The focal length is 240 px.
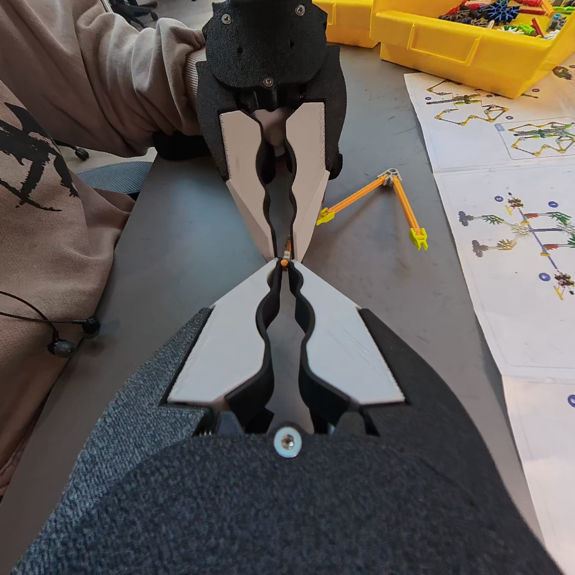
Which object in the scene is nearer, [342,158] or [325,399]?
[325,399]

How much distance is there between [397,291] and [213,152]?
0.533 feet

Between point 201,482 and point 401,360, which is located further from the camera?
point 401,360

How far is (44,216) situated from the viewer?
0.627 ft

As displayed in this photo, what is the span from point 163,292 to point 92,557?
203 millimetres

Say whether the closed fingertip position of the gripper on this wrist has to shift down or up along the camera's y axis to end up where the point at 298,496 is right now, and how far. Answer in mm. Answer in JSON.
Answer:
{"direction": "down", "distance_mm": 53}

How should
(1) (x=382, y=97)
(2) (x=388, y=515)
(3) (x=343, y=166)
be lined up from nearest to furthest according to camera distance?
(2) (x=388, y=515), (3) (x=343, y=166), (1) (x=382, y=97)

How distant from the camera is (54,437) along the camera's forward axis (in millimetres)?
175

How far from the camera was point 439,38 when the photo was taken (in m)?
0.265

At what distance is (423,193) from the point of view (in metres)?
0.226

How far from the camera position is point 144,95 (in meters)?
0.255

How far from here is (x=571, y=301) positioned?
0.541 ft

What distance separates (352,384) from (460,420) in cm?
2.7

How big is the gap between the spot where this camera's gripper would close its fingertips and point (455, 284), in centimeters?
13.1

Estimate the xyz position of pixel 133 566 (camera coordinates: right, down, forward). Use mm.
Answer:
(-24, 43, 37)

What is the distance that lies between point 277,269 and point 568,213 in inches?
9.72

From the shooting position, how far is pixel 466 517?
1.65 inches

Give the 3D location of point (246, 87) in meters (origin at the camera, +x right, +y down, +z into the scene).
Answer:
(-0.025, -0.122, 0.147)

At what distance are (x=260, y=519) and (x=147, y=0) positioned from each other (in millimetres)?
4987

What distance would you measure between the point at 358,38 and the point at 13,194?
1.505ft

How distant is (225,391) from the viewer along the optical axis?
0.066 meters

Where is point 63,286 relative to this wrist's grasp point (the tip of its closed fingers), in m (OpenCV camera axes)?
(-0.178, 0.014, 0.039)

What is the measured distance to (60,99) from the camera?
0.254 metres

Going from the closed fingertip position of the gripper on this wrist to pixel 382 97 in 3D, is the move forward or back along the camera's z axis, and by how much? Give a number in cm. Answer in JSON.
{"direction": "forward", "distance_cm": 15.0}

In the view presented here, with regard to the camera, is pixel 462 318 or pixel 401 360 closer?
pixel 401 360

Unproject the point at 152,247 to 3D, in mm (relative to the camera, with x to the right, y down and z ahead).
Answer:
(-138, -41, 246)

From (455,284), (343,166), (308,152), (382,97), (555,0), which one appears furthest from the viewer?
(555,0)
